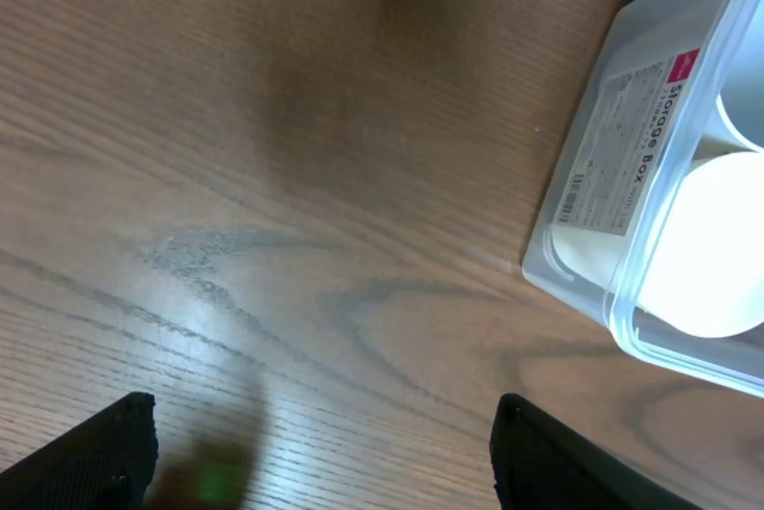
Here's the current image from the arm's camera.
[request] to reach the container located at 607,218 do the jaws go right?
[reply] yes
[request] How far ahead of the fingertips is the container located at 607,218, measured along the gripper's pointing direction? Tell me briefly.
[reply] Roughly 12.0 cm ahead of the tips.
